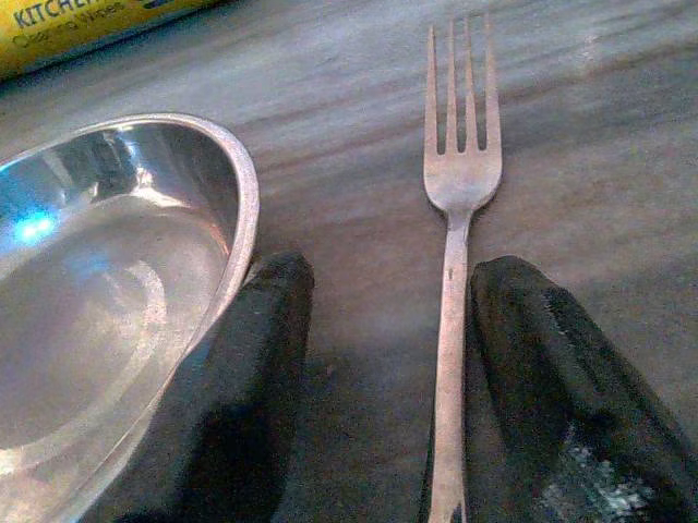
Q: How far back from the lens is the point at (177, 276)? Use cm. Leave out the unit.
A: 13.5
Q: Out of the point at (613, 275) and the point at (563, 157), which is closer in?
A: point at (613, 275)
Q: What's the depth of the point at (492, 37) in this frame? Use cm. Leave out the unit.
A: 17.3
